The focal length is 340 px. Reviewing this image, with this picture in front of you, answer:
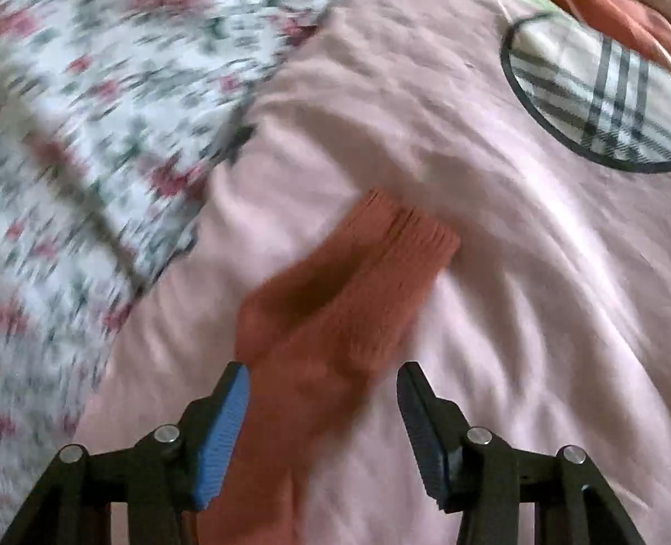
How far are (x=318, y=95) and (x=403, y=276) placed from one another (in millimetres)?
106

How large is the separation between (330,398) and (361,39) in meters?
0.181

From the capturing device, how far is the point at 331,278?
14.1 cm

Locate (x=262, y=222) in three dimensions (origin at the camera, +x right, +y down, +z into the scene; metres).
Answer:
(-0.036, -0.025, 0.166)

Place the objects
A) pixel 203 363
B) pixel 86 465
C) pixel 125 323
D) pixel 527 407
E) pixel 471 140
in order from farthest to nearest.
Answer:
1. pixel 125 323
2. pixel 203 363
3. pixel 471 140
4. pixel 527 407
5. pixel 86 465

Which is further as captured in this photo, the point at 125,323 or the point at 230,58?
the point at 125,323

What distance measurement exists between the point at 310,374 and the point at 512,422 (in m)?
0.080

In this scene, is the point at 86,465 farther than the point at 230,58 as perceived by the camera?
No

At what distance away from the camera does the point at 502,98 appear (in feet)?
0.394

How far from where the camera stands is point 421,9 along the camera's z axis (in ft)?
0.470

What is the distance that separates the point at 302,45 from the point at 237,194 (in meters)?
0.108

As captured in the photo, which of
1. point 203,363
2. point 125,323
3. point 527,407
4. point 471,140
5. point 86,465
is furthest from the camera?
point 125,323

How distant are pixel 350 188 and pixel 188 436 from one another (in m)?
0.117

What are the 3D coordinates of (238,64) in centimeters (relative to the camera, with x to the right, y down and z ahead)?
(-6.3, -13.8, 18.9)

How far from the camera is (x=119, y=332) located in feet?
0.737

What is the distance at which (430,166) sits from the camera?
13.2 cm

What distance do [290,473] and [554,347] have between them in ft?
0.382

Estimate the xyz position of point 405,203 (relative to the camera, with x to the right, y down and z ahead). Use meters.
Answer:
(0.029, -0.028, 0.136)

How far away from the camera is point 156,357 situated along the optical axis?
0.196 meters

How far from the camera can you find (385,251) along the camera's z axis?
130 millimetres

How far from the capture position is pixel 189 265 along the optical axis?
187 millimetres

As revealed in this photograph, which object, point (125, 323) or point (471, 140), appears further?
point (125, 323)

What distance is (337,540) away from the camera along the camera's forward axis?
0.115 m
